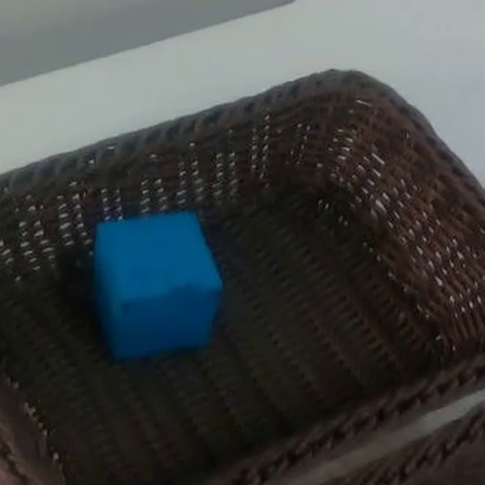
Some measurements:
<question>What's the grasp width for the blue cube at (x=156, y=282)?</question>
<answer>2.4 inches</answer>
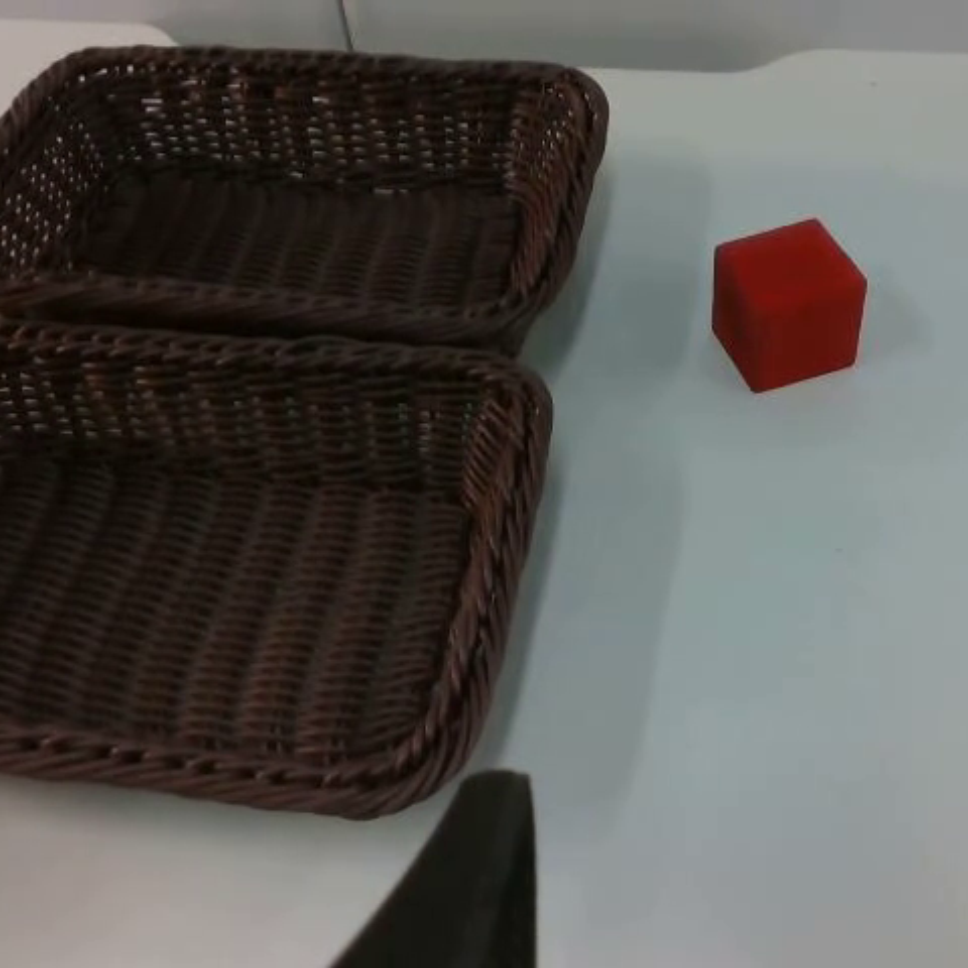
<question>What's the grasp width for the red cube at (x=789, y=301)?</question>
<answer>2.9 inches</answer>
